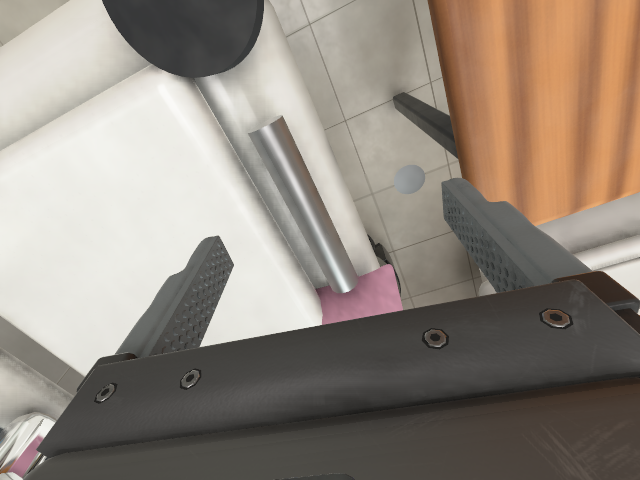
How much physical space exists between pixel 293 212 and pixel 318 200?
2.5 cm

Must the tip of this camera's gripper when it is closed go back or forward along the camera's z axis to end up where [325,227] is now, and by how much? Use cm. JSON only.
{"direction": "forward", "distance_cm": 12.9}

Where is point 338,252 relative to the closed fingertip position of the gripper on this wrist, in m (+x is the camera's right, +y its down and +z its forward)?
(0.014, 0.019, 0.145)

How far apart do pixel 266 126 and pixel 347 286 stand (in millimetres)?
173

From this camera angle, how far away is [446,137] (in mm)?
582

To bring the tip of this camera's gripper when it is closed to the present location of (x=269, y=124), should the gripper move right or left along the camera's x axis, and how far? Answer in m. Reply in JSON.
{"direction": "left", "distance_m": 0.043}

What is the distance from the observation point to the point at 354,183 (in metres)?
1.187

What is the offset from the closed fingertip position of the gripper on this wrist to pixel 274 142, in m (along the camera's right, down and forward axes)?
(-0.040, -0.069, 0.085)

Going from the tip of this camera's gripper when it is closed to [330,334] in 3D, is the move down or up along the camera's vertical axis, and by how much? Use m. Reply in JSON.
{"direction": "down", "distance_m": 0.027}

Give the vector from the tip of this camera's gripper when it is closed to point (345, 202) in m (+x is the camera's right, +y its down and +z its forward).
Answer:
(0.025, -0.037, 0.200)

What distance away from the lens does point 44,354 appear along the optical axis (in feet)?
3.386

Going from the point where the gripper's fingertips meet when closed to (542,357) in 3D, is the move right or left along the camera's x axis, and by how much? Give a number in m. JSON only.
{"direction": "right", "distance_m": 0.031}

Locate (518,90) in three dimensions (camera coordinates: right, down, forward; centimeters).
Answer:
(19.0, -14.3, 29.1)

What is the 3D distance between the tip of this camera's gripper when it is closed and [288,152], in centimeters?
11.6

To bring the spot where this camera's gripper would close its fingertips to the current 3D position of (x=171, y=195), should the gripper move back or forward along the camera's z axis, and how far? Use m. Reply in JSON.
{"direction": "forward", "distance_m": 0.106}

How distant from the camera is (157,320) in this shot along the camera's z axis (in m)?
0.106

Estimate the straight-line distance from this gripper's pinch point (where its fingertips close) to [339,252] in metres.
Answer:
0.148

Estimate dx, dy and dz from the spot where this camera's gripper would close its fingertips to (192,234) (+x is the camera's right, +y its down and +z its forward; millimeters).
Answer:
(-121, 2, 126)

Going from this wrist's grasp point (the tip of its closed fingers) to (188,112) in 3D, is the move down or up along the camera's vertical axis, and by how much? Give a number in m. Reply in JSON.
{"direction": "up", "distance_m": 0.088}

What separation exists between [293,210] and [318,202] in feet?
0.077
